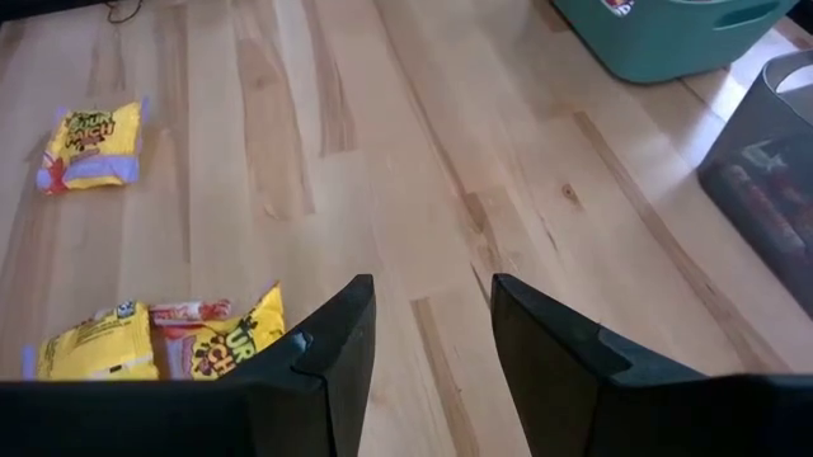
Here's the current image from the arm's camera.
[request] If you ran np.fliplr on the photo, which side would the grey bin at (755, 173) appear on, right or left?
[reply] left
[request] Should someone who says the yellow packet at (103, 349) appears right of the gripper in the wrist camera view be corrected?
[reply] yes
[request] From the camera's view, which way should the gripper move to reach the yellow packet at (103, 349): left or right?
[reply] left
